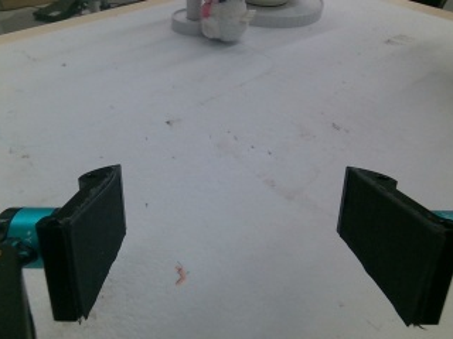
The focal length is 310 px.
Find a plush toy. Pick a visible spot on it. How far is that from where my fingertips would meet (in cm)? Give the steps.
Where the fingertips would meet: pixel (228, 189), depth ≈ 11.4 cm
Plush toy: pixel (225, 16), depth ≈ 34.7 cm
Forward = object depth - fingertip depth = 34.7 - 11.4 = 23.3 cm
Right of the fingertips ≈ 1.7 cm
Down from the fingertips ≈ -18.2 cm
Total distance = sqrt(forward^2 + right^2 + down^2) = sqrt(23.3^2 + 1.7^2 + (-18.2)^2) = 29.6 cm
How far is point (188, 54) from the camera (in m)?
0.356
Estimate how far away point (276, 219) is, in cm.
19.9
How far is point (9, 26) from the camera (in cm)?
183.4
